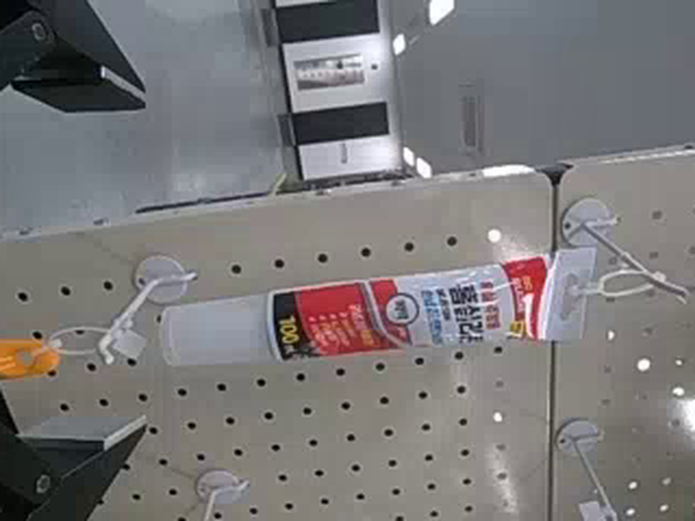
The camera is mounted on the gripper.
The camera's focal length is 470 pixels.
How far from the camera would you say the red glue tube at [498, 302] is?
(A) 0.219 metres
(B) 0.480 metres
(A)
